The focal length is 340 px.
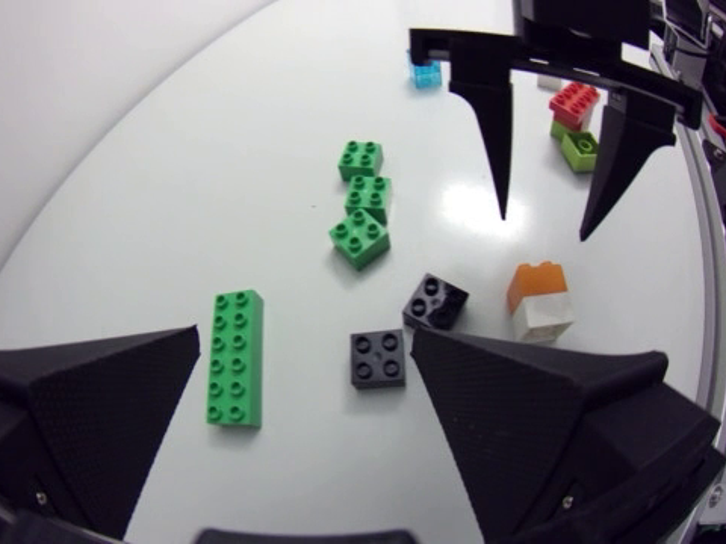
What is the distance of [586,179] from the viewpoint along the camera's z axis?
25.3 cm

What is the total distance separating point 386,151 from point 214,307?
0.204m

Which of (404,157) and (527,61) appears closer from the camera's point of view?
(527,61)

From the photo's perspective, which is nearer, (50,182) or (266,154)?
(266,154)

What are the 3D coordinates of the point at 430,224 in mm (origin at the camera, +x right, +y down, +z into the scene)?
(52, -35, 257)

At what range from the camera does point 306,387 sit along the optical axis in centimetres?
21.2

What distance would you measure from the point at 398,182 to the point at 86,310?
13.30 inches

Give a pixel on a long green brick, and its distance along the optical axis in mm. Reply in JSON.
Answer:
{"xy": [238, 360], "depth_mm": 206}

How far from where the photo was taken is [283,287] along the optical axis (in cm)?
25.1

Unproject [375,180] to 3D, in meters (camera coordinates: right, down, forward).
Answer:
(0.011, -0.070, 0.259)

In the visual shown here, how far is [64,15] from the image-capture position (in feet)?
0.943

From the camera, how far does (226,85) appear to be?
0.444 metres

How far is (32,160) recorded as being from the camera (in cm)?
36.3

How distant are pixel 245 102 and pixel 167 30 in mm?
373

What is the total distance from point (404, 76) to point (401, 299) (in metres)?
0.287

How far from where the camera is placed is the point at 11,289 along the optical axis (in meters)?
0.321

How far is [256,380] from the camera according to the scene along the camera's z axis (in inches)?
8.25

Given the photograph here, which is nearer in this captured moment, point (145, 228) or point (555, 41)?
point (555, 41)
